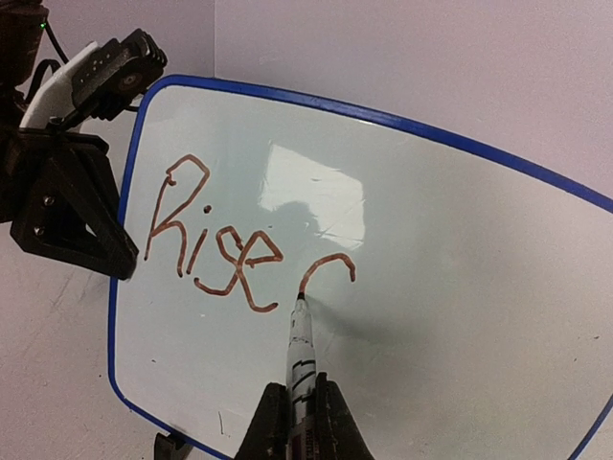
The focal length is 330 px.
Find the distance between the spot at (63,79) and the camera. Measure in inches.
5.4

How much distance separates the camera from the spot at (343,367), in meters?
0.143

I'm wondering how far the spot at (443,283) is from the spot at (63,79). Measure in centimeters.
21.8

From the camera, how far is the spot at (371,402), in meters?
0.142

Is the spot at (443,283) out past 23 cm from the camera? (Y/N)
N

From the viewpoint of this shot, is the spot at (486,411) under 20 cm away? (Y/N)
Y

